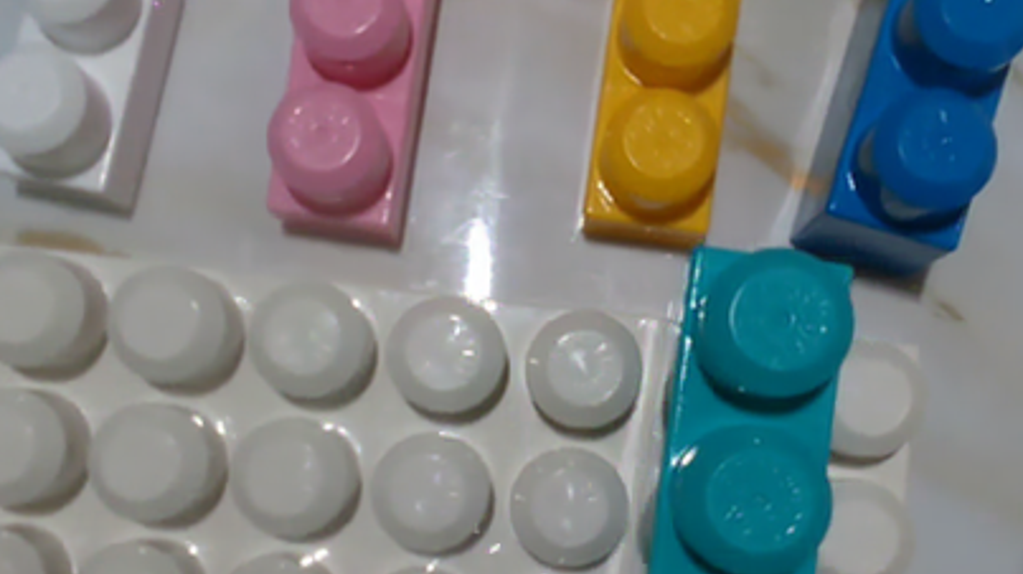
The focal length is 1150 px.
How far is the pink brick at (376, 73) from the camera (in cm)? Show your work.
Physical size ≈ 3.3 cm
Opposite edges: (293, 60), (425, 81)
Size in pixels = √((425 − 293)² + (81 − 60)²) = 134 px
Distance = focal length × physical size ÷ size in pixels = 1150 × 3.3 ÷ 134 = 28.3 cm
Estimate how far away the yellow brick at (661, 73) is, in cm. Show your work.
Physical size ≈ 3.0 cm
Opposite edges: (606, 66), (726, 83)
Size in pixels = √((726 − 606)² + (83 − 66)²) = 121 px
Distance = focal length × physical size ÷ size in pixels = 1150 × 3.0 ÷ 121 = 28.5 cm
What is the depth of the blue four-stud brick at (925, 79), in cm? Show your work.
Physical size ≈ 3.0 cm
Opposite edges: (871, 59), (997, 106)
Size in pixels = √((997 − 871)² + (106 − 59)²) = 134 px
Distance = focal length × physical size ÷ size in pixels = 1150 × 3.0 ÷ 134 = 25.7 cm
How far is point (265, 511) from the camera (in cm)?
25.8
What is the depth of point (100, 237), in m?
0.30
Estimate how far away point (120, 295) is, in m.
0.26
